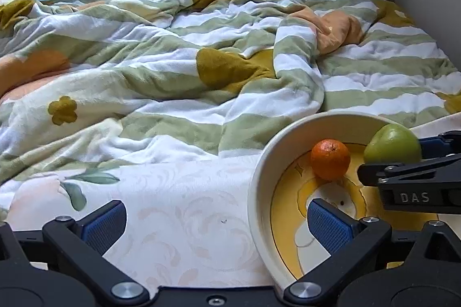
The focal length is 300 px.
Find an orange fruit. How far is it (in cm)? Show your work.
Position in the image: (329, 156)
Edge pixels: (330, 139), (330, 181)
Span in pixels = 181 - 139 = 42 px
Real span ≈ 3.4 cm
Depth = focal length * real span / span in pixels = 300 * 3.4 / 42 = 24.3 cm
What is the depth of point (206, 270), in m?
0.205
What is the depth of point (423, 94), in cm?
52.6
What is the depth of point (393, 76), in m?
0.636
